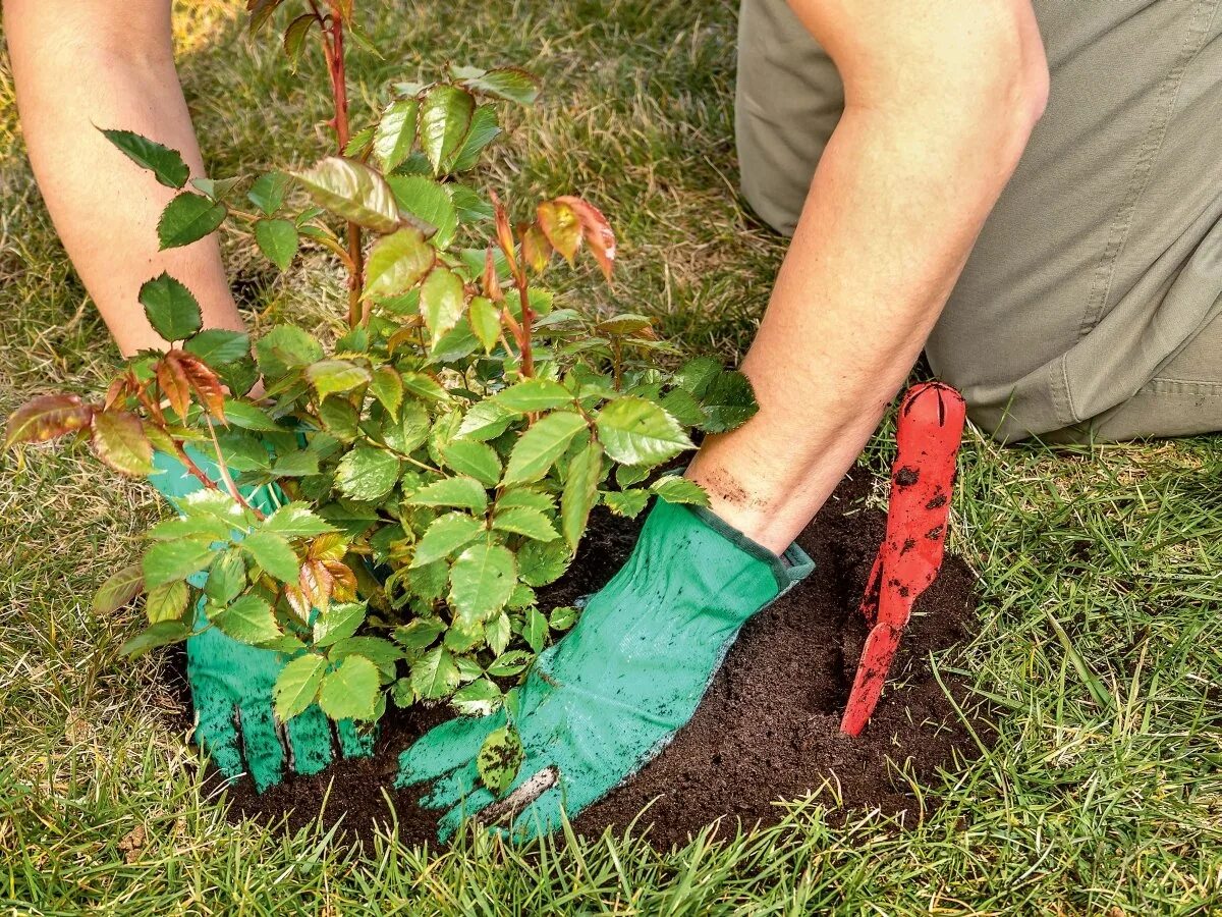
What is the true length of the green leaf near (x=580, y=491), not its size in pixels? 5.2 cm
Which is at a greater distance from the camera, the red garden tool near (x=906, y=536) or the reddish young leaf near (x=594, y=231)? the red garden tool
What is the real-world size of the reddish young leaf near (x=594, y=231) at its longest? 4.0 cm
